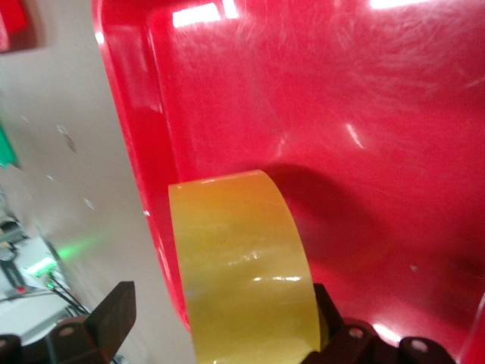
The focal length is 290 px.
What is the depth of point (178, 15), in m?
0.183
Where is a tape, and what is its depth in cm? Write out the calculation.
Location: (253, 311)
Opposite edges: (182, 282), (306, 262)
Size in the image = √((306 − 182)² + (282 − 262)²) = 126 px
True size ≈ 4.9 cm
Depth = focal length × true size / size in the image = 290 × 4.9 / 126 = 11.3 cm
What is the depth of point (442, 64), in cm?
10.4
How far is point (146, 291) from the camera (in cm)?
47.0
